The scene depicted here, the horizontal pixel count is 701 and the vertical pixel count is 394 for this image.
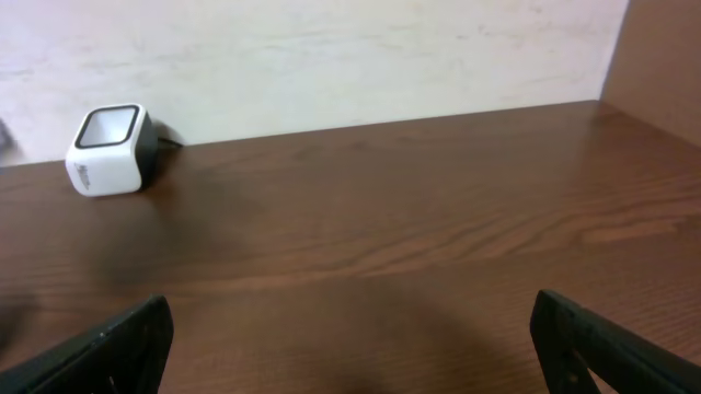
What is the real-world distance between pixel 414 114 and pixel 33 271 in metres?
0.546

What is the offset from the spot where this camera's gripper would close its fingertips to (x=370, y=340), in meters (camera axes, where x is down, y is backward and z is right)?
(0.076, -0.176, 0.018)

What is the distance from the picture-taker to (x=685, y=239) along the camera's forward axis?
0.336 m

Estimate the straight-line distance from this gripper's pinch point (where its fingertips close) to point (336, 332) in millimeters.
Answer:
199

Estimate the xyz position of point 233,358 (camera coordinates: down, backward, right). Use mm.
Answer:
(123, -267, -86)

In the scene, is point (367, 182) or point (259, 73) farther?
point (259, 73)

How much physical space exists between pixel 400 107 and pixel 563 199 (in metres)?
0.293

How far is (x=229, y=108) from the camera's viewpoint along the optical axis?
1.845 feet

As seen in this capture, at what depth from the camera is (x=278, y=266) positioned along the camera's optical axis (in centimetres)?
34.4

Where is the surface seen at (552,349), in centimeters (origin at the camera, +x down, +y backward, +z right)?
(3.8, -8.7, 5.1)

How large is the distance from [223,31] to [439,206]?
38.5cm

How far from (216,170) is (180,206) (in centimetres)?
9.0

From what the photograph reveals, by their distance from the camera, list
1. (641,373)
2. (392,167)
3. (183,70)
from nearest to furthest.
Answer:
(641,373), (392,167), (183,70)

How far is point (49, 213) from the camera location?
448 millimetres

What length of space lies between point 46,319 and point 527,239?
45.0 centimetres

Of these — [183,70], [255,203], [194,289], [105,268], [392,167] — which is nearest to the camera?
[194,289]

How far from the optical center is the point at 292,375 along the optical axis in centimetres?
25.2

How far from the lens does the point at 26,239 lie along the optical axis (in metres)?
0.408

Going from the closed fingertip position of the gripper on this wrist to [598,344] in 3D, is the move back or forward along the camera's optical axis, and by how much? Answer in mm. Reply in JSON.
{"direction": "back", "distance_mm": 24}

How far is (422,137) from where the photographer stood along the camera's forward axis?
0.554 m

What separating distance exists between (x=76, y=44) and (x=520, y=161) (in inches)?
24.82

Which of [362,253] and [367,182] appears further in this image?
[367,182]

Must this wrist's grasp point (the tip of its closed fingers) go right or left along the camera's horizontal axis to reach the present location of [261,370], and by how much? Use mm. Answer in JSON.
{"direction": "left", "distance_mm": 62}

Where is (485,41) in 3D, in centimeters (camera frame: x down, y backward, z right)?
(-24.2, -55.3, 21.7)

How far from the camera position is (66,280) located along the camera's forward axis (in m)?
0.347

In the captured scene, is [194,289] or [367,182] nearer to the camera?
[194,289]

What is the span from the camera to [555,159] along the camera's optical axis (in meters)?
0.473
